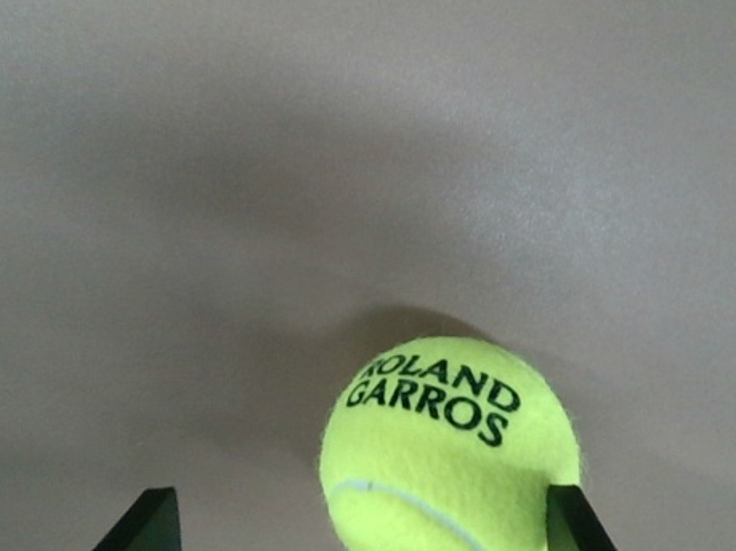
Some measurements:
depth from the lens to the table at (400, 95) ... 6.6 inches
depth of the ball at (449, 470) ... 5.4 inches
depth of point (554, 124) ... 6.5 inches
